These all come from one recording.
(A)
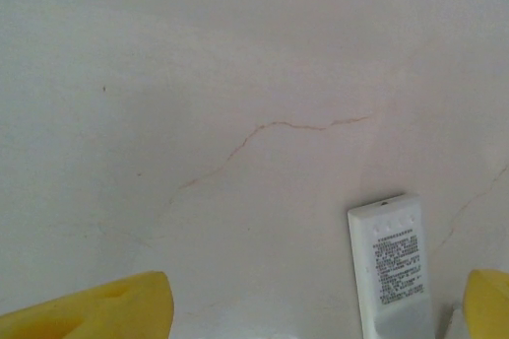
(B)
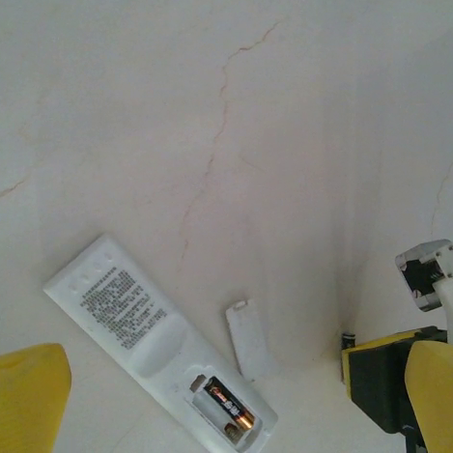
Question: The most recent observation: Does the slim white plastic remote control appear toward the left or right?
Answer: left

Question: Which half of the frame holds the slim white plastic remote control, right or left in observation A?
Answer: right

